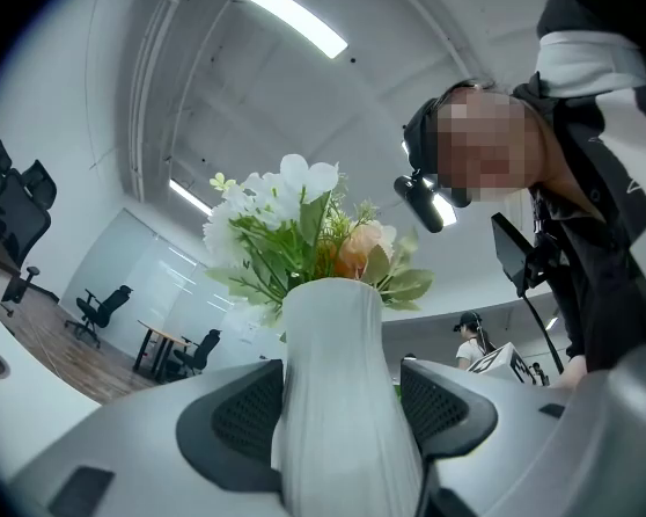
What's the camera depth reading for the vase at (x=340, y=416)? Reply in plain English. The vase at (x=340, y=416) sits 5.5 centimeters from the camera.
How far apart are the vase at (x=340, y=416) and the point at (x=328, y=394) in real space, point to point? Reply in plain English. The real-world distance between the vase at (x=340, y=416) and the point at (x=328, y=394) is approximately 1.1 centimeters.
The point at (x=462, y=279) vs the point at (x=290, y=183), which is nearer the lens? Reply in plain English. Depth-wise, of the point at (x=462, y=279) and the point at (x=290, y=183), the nearer is the point at (x=290, y=183).
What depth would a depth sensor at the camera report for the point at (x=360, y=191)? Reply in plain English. Relative to the camera, the point at (x=360, y=191) sits at a depth of 251.1 centimeters.
